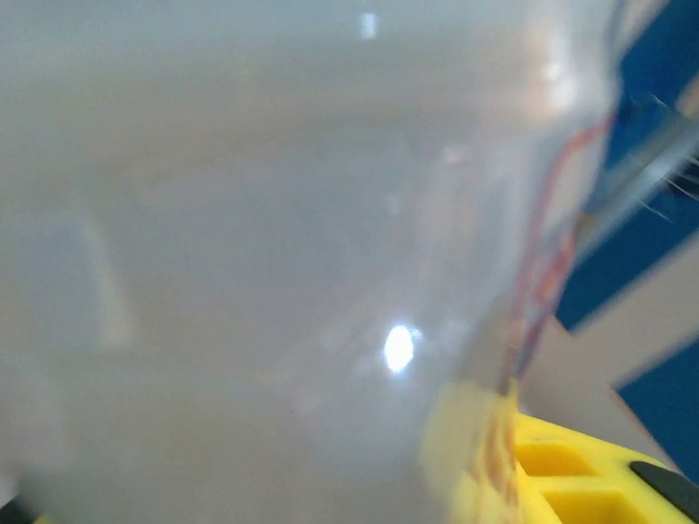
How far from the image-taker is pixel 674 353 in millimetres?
680

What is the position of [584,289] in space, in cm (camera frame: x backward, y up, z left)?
(-79.4, -5.3, -43.6)

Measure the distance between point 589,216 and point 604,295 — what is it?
0.14 m

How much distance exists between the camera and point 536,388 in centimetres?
86.5

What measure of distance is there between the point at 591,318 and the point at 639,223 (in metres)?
0.19

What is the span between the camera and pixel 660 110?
58.8cm

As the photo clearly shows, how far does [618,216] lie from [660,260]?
0.10 m

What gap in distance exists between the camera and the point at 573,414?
80.3cm

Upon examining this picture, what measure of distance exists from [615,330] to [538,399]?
0.689 ft

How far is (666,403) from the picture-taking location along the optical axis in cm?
68.6

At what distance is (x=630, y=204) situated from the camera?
73.1 cm

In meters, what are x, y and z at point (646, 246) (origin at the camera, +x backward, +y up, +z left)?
(-0.716, 0.026, -0.498)

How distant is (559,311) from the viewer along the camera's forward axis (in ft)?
2.73

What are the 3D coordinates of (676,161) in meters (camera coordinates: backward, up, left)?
(-0.675, 0.160, -0.519)

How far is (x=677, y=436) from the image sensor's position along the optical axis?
2.206 ft

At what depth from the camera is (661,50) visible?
499 mm

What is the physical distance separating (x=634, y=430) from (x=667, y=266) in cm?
28.2
